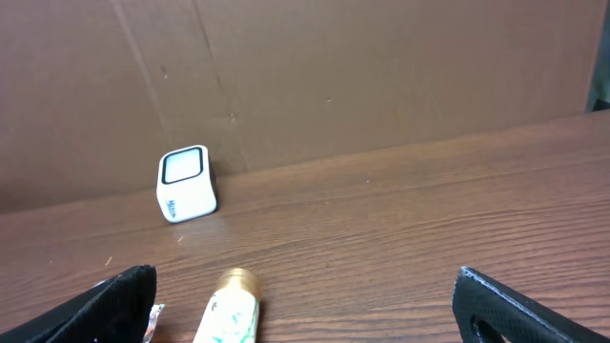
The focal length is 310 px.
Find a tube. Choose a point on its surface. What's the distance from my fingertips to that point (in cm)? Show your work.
Where the fingertips would meet: pixel (301, 283), depth ≈ 9.5 cm
Tube: pixel (230, 320), depth ≈ 26.6 cm
Ahead = object depth - fingertip depth = 26.6 - 9.5 = 17.1 cm
Right of the fingertips ≈ -6.2 cm
Down from the fingertips ≈ 9.5 cm
Straight-line distance = sqrt(ahead^2 + right^2 + down^2) = sqrt(17.1^2 + (-6.2)^2 + 9.5^2) = 20.5 cm
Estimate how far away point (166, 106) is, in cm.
61.9
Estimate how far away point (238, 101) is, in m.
0.609
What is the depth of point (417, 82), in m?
0.580
